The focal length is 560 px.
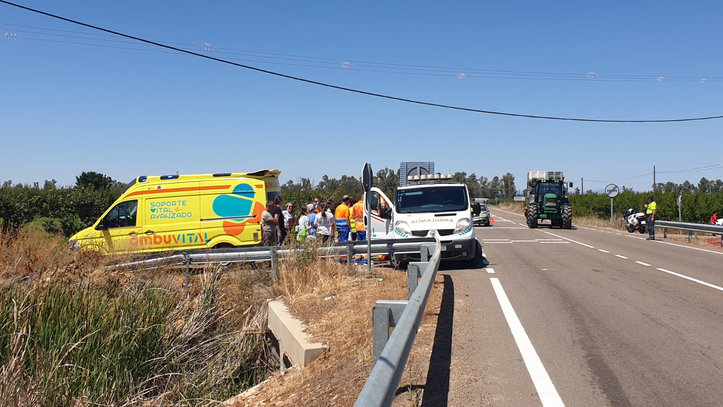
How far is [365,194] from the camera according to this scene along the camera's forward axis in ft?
46.4

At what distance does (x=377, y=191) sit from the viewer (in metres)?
16.7

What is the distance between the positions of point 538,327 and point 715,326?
2173mm

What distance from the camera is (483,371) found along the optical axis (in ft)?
16.9

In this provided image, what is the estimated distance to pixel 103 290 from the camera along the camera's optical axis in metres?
7.32

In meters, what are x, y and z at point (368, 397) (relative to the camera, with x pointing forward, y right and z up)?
(2.83, 0.03, -0.99)

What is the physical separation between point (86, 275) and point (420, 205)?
27.6 ft

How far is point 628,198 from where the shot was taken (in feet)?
148

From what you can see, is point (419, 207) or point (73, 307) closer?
point (73, 307)

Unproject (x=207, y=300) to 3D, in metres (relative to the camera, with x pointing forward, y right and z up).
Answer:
(8.79, -2.44, -1.53)

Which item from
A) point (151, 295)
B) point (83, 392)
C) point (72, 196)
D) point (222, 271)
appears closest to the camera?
point (83, 392)

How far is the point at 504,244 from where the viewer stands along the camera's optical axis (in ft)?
68.5

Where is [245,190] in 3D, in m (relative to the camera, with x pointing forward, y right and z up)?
(13.90, -2.91, 0.32)

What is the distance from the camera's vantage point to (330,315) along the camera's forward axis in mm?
7312

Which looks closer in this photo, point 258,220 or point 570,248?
point 258,220

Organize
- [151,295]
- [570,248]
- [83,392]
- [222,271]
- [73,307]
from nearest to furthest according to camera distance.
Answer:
[83,392]
[73,307]
[151,295]
[222,271]
[570,248]

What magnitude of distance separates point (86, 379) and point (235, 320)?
359 centimetres

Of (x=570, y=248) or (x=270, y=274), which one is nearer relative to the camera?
(x=270, y=274)

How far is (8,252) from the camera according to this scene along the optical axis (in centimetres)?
913

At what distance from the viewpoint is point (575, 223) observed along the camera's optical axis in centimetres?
4175

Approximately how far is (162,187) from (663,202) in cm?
3533

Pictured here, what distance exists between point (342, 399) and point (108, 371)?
2.79m

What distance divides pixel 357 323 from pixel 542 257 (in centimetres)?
1074
